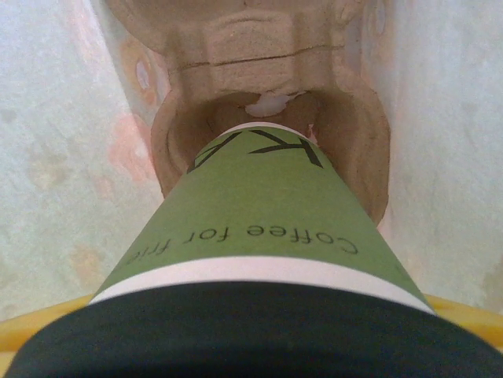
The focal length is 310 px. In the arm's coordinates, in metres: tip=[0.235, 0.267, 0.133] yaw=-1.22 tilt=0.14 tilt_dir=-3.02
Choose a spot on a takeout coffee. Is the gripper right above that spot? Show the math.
Takeout coffee: pixel (251, 228)
Where the gripper would land: (257, 137)
Error right in the image ≈ 0.001 m
Error up in the image ≈ 0.037 m (as if seen from straight overhead; perspective puts the point's pixel below the landing spot)
Image right, in the arm's axes = (cos(yaw), sin(yaw)) = (cos(-1.22), sin(-1.22)) = (0.344, -0.939)
Image up, in the arm's axes = (-sin(yaw), cos(yaw)) = (0.939, 0.344)
Move = error right * image right + error up * image up = 0.001 * (0.344, -0.939) + 0.037 * (0.939, 0.344) = (0.035, 0.012) m
New position = tip + move = (0.235, 0.267) + (0.035, 0.012) = (0.270, 0.279) m
Length of the move = sqrt(0.035^2 + 0.012^2) = 0.037 m
Lined up (within 0.02 m)? 0.037 >= 0.02, so no
